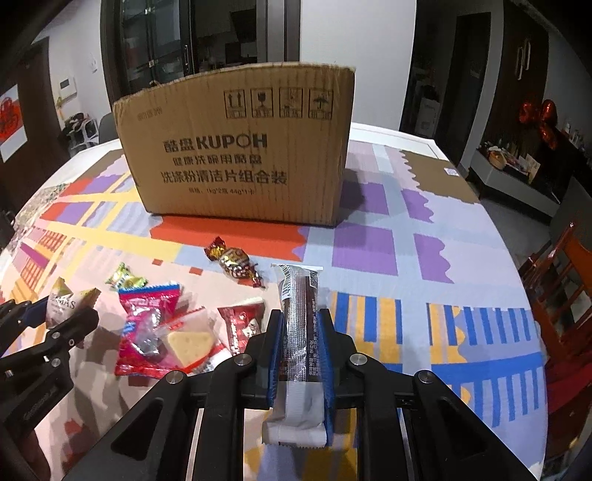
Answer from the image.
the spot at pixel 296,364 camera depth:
0.10 m
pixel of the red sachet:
241,326
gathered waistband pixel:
not in view
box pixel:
236,147
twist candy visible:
Y
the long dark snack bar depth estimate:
0.11 m
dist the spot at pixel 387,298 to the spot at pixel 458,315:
0.07 m
